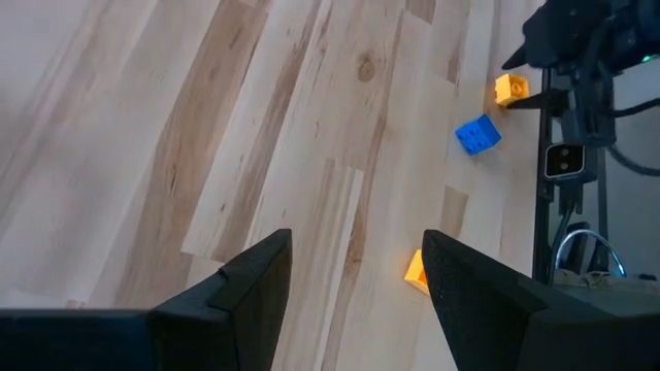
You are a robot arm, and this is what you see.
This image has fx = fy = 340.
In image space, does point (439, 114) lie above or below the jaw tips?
Above
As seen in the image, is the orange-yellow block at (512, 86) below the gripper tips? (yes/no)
No
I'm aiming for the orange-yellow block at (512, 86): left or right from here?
Right
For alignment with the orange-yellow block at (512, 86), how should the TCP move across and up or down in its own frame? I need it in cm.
19.8 cm to the right / 3.6 cm up
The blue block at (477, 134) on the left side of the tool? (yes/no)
No
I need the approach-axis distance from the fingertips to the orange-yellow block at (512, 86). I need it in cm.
30.8 cm
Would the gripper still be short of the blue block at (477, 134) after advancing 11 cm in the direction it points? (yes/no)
Yes
